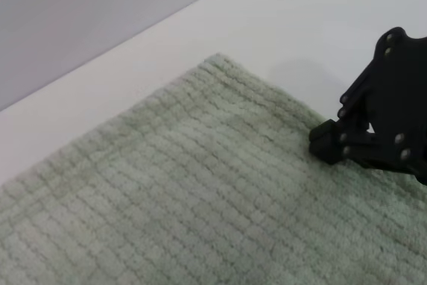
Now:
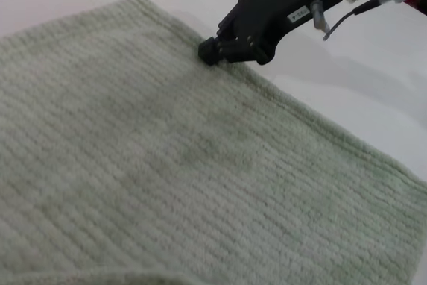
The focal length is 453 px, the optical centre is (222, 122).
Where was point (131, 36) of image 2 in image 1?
[204, 130]
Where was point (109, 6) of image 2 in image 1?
[174, 84]
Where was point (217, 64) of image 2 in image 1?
[342, 162]
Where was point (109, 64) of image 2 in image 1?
[167, 194]
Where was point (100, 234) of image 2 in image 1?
out of view
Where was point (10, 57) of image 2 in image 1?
[22, 211]
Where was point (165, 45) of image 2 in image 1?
[255, 137]
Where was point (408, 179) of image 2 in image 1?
out of view
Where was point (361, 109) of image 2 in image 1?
out of view
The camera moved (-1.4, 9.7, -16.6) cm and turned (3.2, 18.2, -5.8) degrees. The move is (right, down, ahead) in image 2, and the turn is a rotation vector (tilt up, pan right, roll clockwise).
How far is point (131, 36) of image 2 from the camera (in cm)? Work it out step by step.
Same point in image 1: (204, 130)
Lens distortion: small
Corrected for the turn = (204, 130) rotated by (-3.2, -18.2, 5.8) degrees = (51, 147)
Shift in y = 147 - 36 = 111 px
Pixels from centre = 147 - 122 = 25 px
Depth = (focal length · move down - pixels from centre · move ahead) / shift = (453 · 9.7 - 25 · (-16.6)) / 111 = (4394.1 - (-415)) / 111 = 4809.1 / 111 = 43.3 cm
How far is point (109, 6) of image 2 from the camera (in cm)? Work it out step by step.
Same point in image 1: (174, 84)
Lens distortion: small
Corrected for the turn = (174, 84) rotated by (-3.2, -18.2, 5.8) degrees = (22, 95)
Shift in y = 95 - 6 = 89 px
Pixels from centre = 95 - 122 = -27 px
Depth = (focal length · move down - pixels from centre · move ahead) / shift = (453 · 9.7 - (-27) · (-16.6)) / 89 = (4394.1 - 448.2) / 89 = 3945.9 / 89 = 44.3 cm
